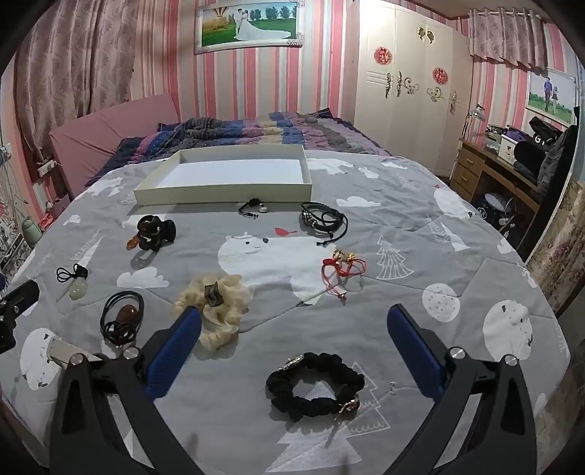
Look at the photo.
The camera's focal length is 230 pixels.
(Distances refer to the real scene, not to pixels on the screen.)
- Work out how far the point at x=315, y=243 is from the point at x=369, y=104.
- I get 7.8 feet.
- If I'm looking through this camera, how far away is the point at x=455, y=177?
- I'd estimate 6.3 feet.
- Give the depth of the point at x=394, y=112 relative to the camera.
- Roughly 6.7 feet from the viewpoint.
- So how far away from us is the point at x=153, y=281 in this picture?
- 0.7 feet from the camera.
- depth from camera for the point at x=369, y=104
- Somewhere near 6.5 feet.
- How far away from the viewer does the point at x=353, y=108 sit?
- About 6.9 feet from the camera.
